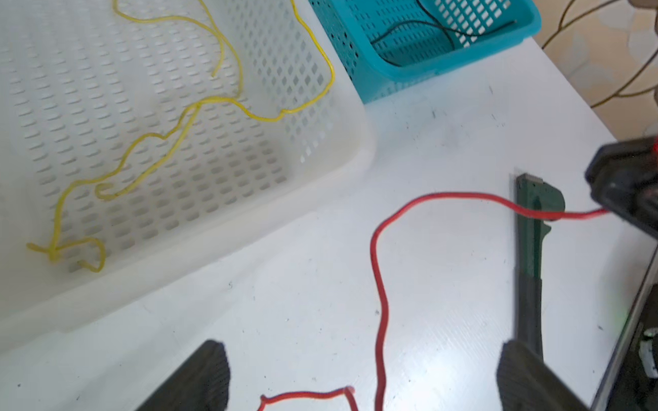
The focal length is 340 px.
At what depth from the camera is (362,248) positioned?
0.33 m

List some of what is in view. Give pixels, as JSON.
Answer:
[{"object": "yellow cable", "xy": [194, 106]}, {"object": "red strand", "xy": [378, 284]}]

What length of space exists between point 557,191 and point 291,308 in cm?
34.4

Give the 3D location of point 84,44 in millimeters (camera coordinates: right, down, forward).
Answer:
(-214, -134, 310)

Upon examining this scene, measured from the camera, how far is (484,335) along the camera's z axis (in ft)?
1.12

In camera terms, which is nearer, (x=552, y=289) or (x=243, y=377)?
(x=243, y=377)

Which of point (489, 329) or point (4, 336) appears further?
point (489, 329)

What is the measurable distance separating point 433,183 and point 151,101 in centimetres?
29.1

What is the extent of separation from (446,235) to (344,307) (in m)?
0.14

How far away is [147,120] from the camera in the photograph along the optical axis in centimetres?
30.7

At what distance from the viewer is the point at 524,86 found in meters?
0.47

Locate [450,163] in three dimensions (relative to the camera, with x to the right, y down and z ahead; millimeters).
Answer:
(147, -48, 391)

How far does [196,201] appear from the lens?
30.0 centimetres

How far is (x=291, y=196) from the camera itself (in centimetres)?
21.8

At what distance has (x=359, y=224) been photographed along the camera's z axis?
33.9cm

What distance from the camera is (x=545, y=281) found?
38.1cm

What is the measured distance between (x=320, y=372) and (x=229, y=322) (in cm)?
8.3

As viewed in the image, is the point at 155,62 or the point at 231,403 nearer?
the point at 231,403
